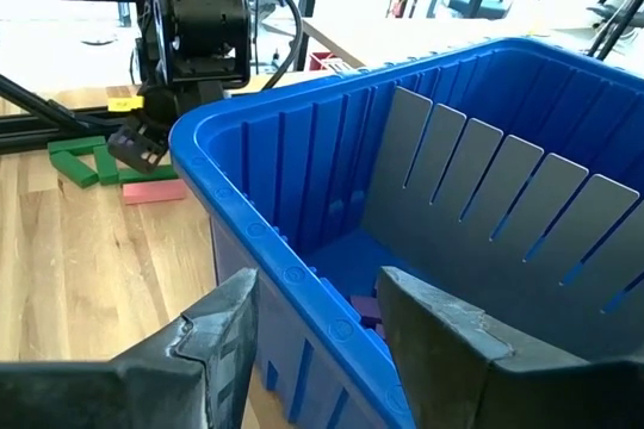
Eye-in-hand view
If the pink block at (165, 190) were picked up and set down at the grey divider at (459, 225), it would have traveled across the image to the right.
Compared with the blue bin at (276, 148), the pink block at (165, 190) is, in distance from the camera, farther.
In this photo, the way the blue bin at (276, 148) must go, left or right, to reach the grey divider at (459, 225) is right.
Along the image's vertical axis, the grey divider at (459, 225) is displaced from the blue bin at (276, 148) in this direction: down.
